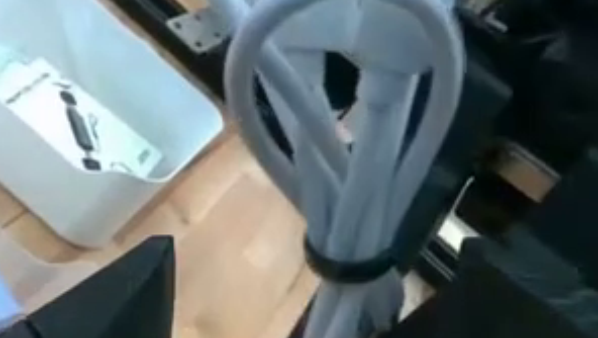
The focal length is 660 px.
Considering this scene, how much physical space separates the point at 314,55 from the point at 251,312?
43.0 cm

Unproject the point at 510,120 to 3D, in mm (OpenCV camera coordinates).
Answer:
(51, -12, 163)

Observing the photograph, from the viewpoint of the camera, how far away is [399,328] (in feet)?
0.450

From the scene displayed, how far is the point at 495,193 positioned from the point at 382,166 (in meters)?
0.068

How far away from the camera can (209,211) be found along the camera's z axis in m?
0.569

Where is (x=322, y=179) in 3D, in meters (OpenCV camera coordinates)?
(0.004, 0.002, 0.115)

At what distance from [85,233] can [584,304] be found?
1.277 feet

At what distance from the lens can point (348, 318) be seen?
127 millimetres

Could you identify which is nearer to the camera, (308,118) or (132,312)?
(132,312)

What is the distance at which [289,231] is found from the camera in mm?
638

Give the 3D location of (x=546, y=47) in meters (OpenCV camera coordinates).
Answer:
(0.059, -0.029, 0.159)

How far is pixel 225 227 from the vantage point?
0.570m

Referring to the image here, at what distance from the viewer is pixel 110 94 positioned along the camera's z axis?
52.4cm

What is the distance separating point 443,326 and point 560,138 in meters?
0.057

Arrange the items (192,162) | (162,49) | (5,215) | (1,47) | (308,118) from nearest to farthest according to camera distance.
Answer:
1. (308,118)
2. (5,215)
3. (1,47)
4. (192,162)
5. (162,49)

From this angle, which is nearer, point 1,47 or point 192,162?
point 1,47

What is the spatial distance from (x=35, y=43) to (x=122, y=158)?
12.8 cm

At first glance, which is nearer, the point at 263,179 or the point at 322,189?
the point at 322,189

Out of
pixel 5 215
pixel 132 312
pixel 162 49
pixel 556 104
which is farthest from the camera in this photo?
pixel 162 49

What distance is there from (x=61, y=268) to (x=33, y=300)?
3.5 cm

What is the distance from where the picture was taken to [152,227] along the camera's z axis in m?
0.504

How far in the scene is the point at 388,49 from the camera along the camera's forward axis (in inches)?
4.30

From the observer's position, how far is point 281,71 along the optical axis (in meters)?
0.109
